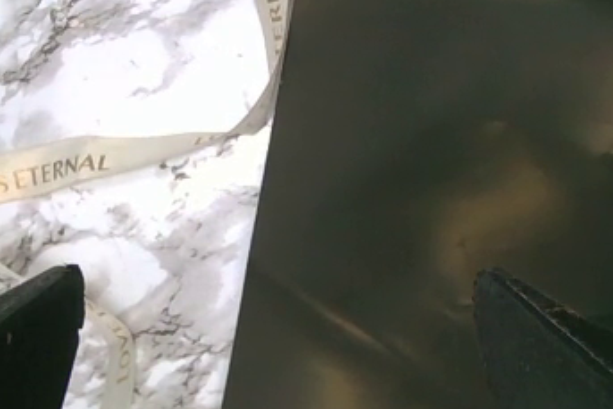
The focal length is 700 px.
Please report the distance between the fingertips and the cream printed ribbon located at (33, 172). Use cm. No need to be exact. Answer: From the fingertips, the distance to the cream printed ribbon located at (33, 172) comes to 25 centimetres.
